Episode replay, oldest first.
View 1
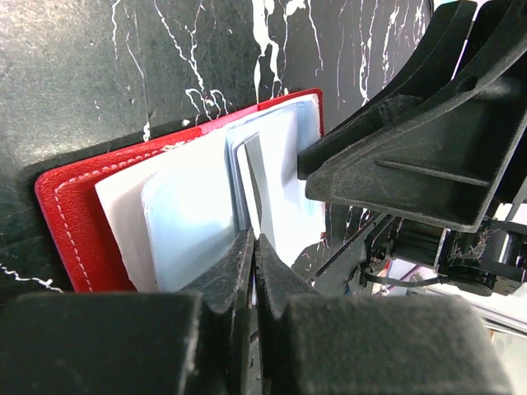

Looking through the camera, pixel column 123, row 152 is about 10 centimetres away.
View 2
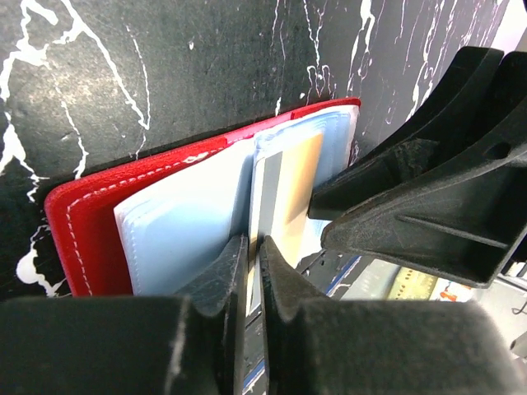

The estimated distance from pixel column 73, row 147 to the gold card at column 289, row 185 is 9 centimetres.
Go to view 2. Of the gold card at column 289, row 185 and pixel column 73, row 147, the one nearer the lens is pixel column 73, row 147.
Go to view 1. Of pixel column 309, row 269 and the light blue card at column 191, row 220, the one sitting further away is pixel column 309, row 269.
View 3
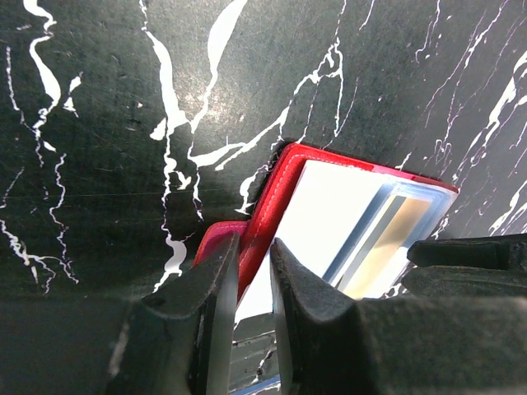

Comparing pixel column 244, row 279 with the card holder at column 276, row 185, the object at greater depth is pixel column 244, row 279.
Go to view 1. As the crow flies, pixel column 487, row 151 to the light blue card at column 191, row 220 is 13 centimetres.
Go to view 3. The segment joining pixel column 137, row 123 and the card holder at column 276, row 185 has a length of 6 centimetres.
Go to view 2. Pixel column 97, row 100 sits 8 centimetres from the camera.
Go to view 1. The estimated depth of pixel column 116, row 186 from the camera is 10 centimetres.
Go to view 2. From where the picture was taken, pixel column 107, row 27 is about 7 centimetres away.
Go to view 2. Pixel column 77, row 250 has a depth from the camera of 9 centimetres.
